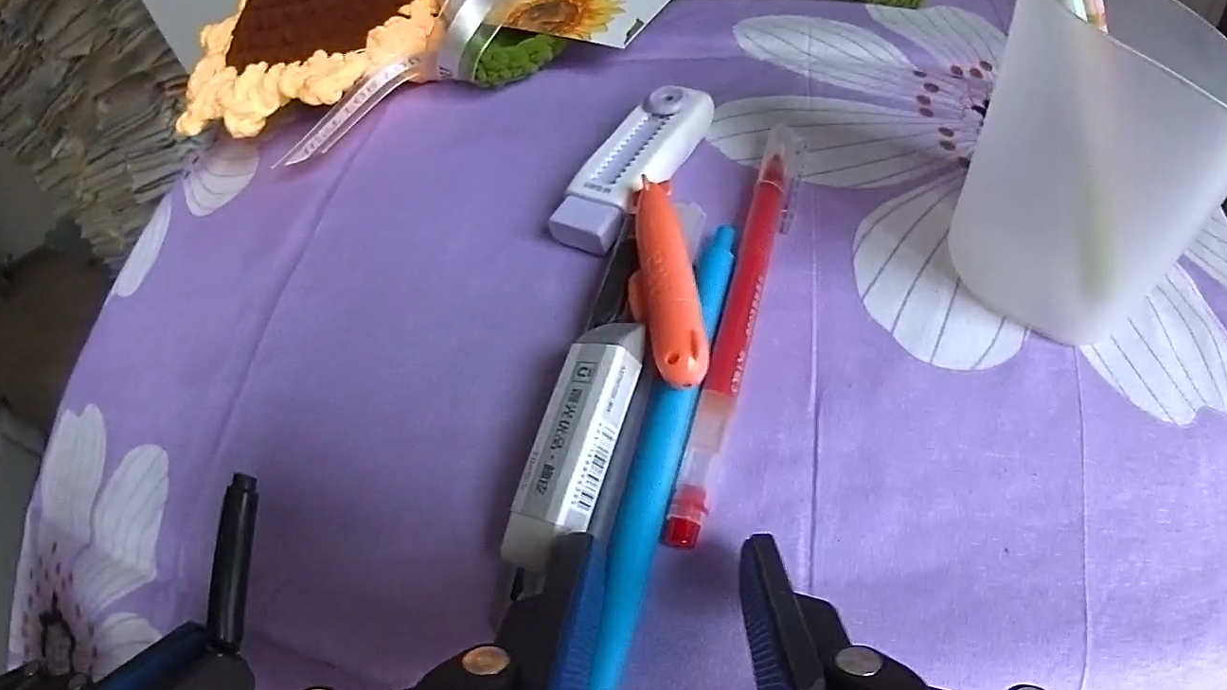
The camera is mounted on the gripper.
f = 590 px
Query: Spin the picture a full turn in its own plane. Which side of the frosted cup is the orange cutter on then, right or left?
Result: Left.
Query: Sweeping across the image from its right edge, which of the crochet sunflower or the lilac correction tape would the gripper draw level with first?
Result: The lilac correction tape.
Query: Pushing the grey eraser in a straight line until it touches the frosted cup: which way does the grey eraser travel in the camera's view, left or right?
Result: Right.
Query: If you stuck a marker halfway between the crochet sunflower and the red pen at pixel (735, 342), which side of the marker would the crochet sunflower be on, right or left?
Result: Left.
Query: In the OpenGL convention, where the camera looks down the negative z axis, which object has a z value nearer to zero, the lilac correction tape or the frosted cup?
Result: The frosted cup.
